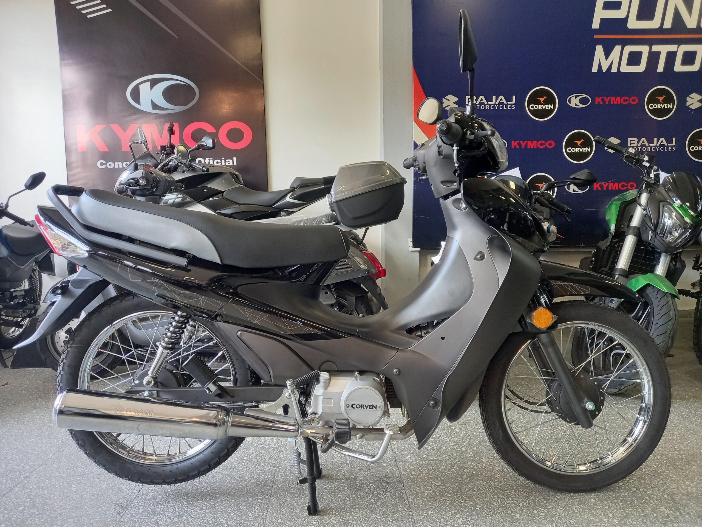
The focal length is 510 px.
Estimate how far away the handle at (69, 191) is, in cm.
141.5
